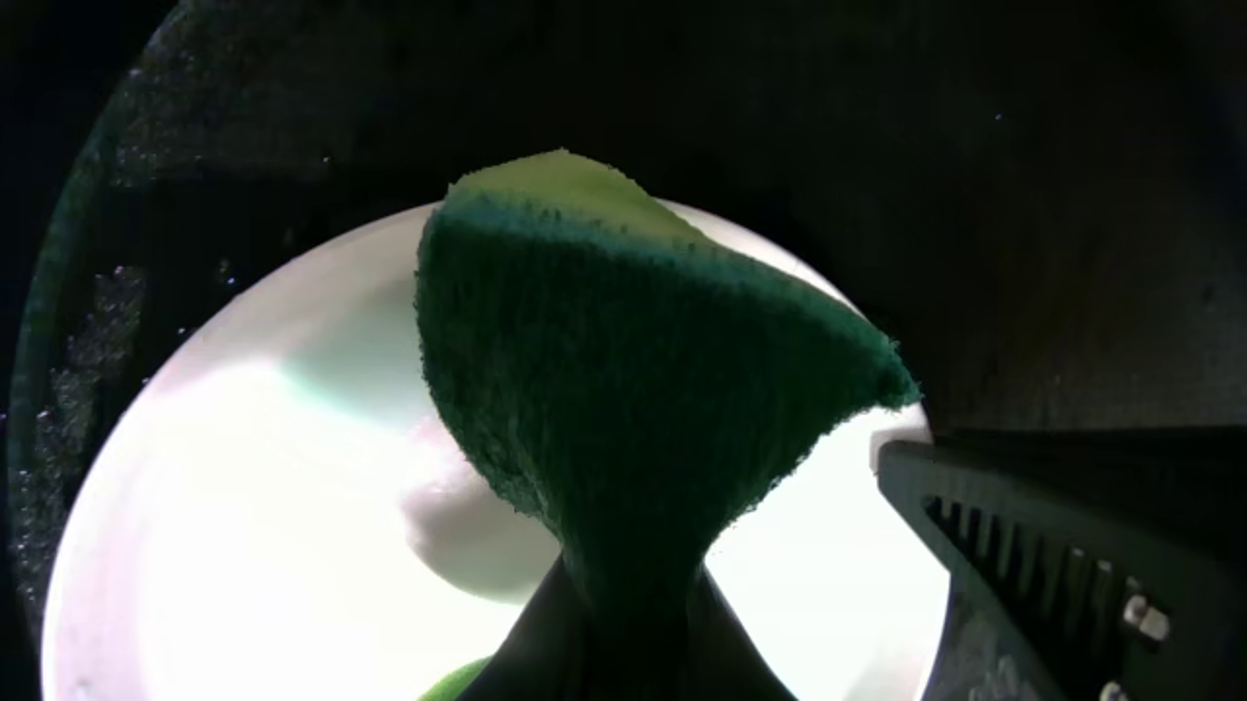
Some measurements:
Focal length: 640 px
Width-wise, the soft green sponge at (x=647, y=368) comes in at 55 millimeters.
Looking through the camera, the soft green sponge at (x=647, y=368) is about 71 millimeters away.
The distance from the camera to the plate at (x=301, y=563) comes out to 135 millimeters.
